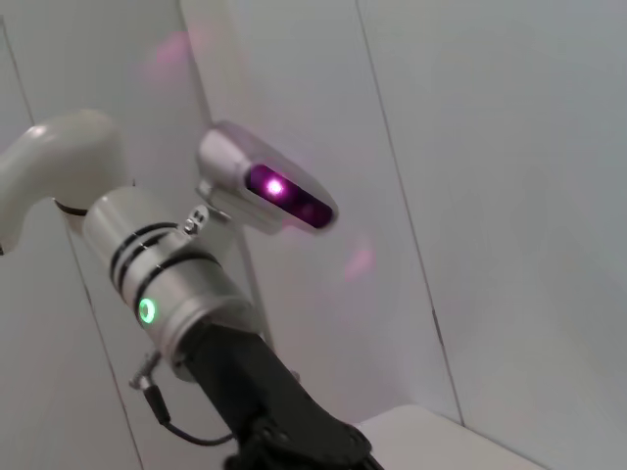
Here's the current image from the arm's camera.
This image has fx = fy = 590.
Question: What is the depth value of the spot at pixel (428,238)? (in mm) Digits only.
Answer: 635

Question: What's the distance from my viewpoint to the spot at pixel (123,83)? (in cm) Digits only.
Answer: 134

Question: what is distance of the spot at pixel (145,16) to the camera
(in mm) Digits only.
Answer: 1344

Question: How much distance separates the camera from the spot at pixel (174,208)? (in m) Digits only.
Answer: 1.38

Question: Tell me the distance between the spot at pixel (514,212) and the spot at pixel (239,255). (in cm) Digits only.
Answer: 97

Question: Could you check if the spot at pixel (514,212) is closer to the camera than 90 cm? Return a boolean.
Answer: True

